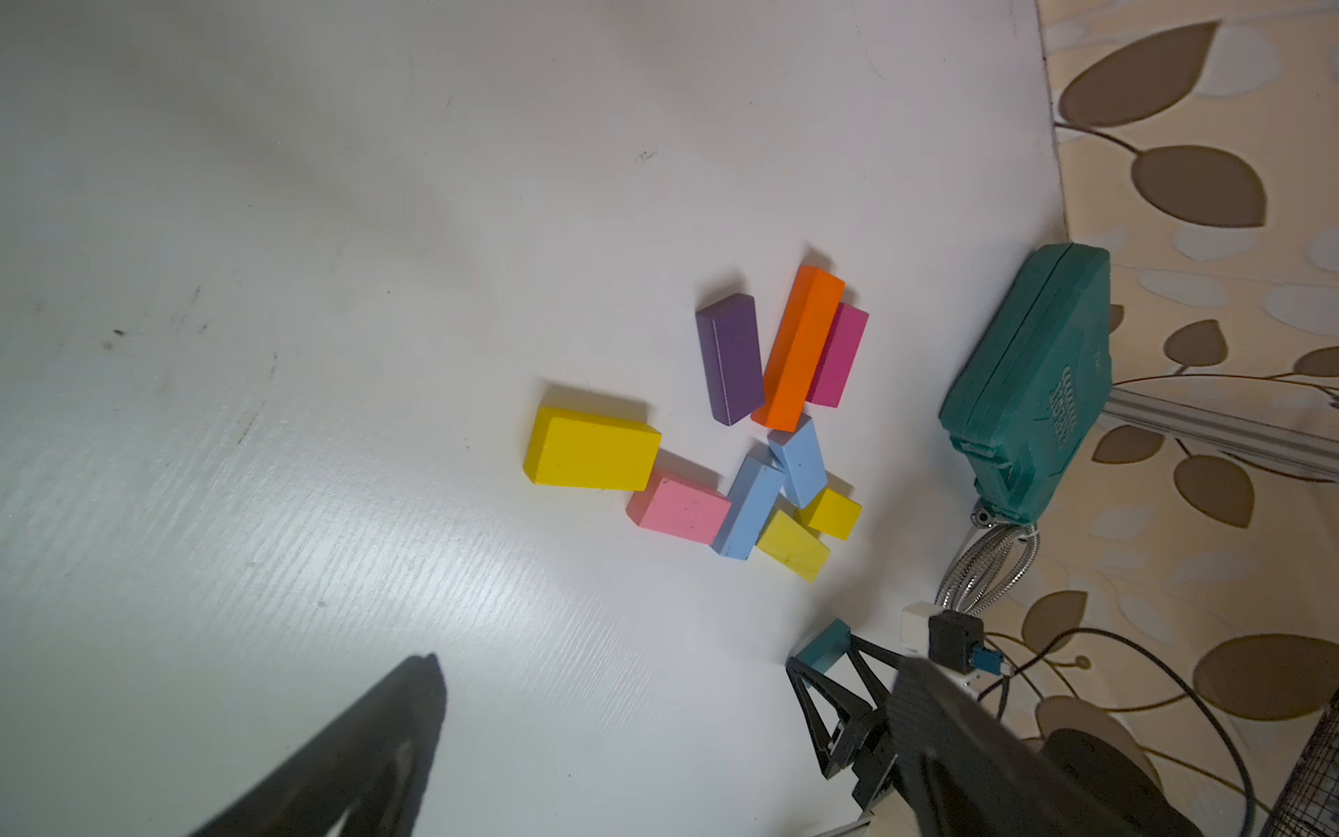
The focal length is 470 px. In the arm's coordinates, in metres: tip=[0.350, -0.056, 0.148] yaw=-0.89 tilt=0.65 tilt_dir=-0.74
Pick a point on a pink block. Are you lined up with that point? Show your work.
Pink block: at (681, 510)
Where the gripper would land, going straight down: (476, 445)
Error right in the picture ≈ 0.096 m
Error up in the picture ≈ -0.057 m
Picture right, in the arm's axes = (cos(yaw), sin(yaw)) = (cos(-0.89), sin(-0.89)) = (0.629, -0.777)
Picture up, in the arm's axes = (-sin(yaw), cos(yaw)) = (0.777, 0.629)
Move = error right × picture right + error up × picture up = 0.096 × (0.629, -0.777) + (-0.057) × (0.777, 0.629) = (0.016, -0.110) m
Goal = tip + move = (0.350, -0.056) + (0.016, -0.110) = (0.366, -0.166) m
Length of the move = √(0.016² + (-0.110)²) = 0.111 m
Lined up (within 0.02 m)? 0.111 ≥ 0.02, so no
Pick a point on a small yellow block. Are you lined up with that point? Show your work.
Small yellow block: at (588, 451)
Where the gripper would land, going straight down: (476, 445)
Error right in the picture ≈ 0.043 m
Error up in the picture ≈ -0.009 m
Picture right, in the arm's axes = (cos(yaw), sin(yaw)) = (cos(-0.89), sin(-0.89)) = (0.629, -0.777)
Picture up, in the arm's axes = (-sin(yaw), cos(yaw)) = (0.777, 0.629)
Move = error right × picture right + error up × picture up = 0.043 × (0.629, -0.777) + (-0.009) × (0.777, 0.629) = (0.020, -0.039) m
Goal = tip + move = (0.350, -0.056) + (0.020, -0.039) = (0.370, -0.095) m
Length of the move = √(0.020² + (-0.039)²) = 0.044 m
Lined up (within 0.02 m)? 0.044 ≥ 0.02, so no
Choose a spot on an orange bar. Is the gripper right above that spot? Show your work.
Orange bar: at (816, 294)
Where the gripper would land, going straight down: (476, 445)
Error right in the picture ≈ 0.186 m
Error up in the picture ≈ 0.044 m
Picture right, in the arm's axes = (cos(yaw), sin(yaw)) = (cos(-0.89), sin(-0.89)) = (0.629, -0.777)
Picture up, in the arm's axes = (-sin(yaw), cos(yaw)) = (0.777, 0.629)
Move = error right × picture right + error up × picture up = 0.186 × (0.629, -0.777) + 0.044 × (0.777, 0.629) = (0.151, -0.117) m
Goal = tip + move = (0.350, -0.056) + (0.151, -0.117) = (0.501, -0.173) m
Length of the move = √(0.151² + (-0.117)²) = 0.191 m
Lined up (within 0.02 m)? 0.191 ≥ 0.02, so no
